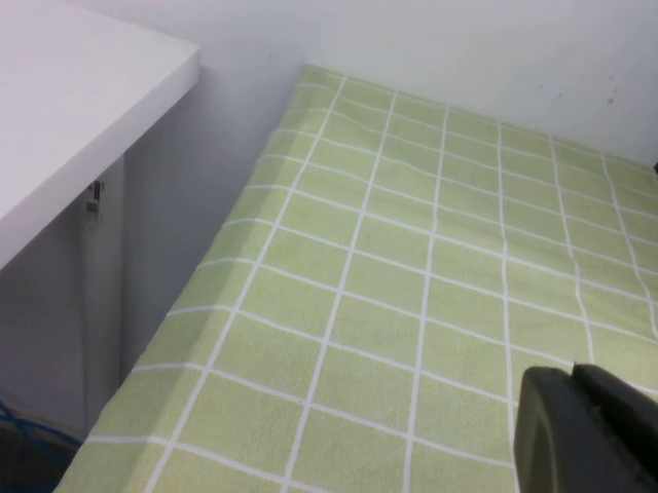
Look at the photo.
**Which one is more distant from the lens: pixel (294, 361) or pixel (20, 93)? Answer in a sentence.**
Of pixel (294, 361) and pixel (20, 93), the more remote from the camera is pixel (20, 93).

**Tell me whether pixel (573, 445) is closer to the camera than pixel (440, 369).**
yep

**Pixel (232, 35) or pixel (391, 279), farther from camera? Answer in a sentence.**
Between pixel (232, 35) and pixel (391, 279), the object deeper in the scene is pixel (232, 35).

**Kindly provide the distance between pixel (573, 445) and pixel (294, 361). Answer in a sentence.**
From pixel (573, 445) to pixel (294, 361) it is 22.6 cm.

